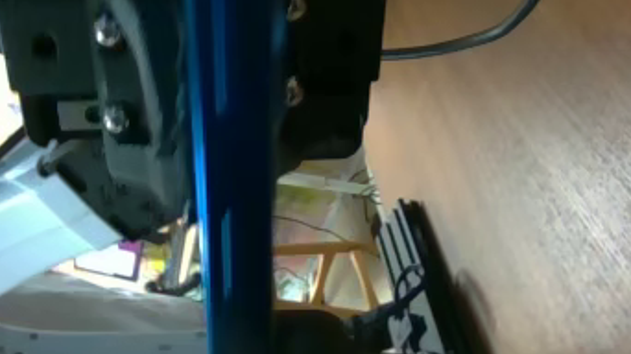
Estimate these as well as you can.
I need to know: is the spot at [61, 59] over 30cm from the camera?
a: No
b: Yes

a

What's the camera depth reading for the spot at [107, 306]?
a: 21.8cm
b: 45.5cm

b

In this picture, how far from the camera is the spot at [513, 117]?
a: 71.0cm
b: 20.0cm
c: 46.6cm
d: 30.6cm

c

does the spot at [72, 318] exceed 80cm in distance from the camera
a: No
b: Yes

a

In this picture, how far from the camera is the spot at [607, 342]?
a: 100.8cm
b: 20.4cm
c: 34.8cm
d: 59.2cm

c

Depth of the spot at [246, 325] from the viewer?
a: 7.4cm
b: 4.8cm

a

